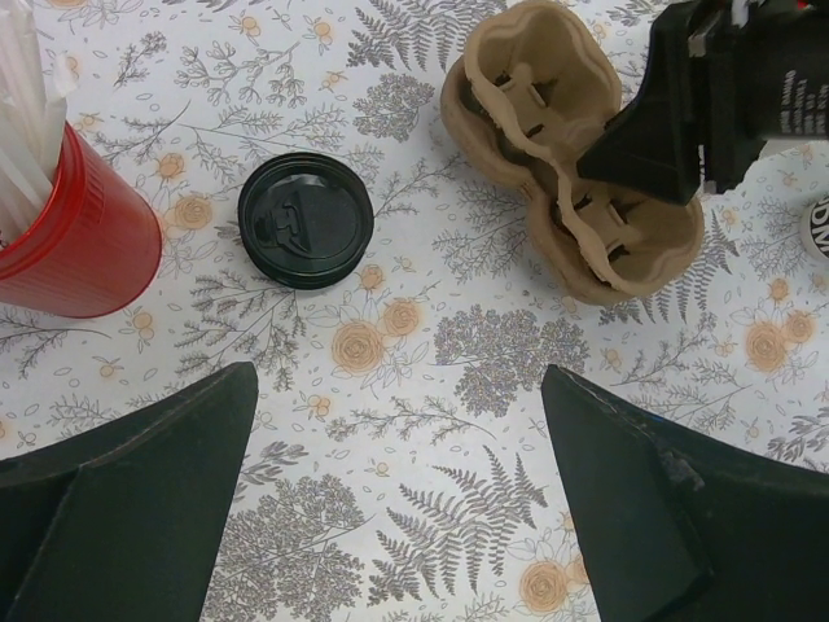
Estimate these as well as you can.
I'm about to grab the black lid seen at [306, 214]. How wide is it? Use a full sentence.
The real width of the black lid seen at [306, 214] is roughly 9.2 cm.
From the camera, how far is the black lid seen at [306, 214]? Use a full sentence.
The black lid seen at [306, 214] lies at roughly 36.1 cm from the camera.
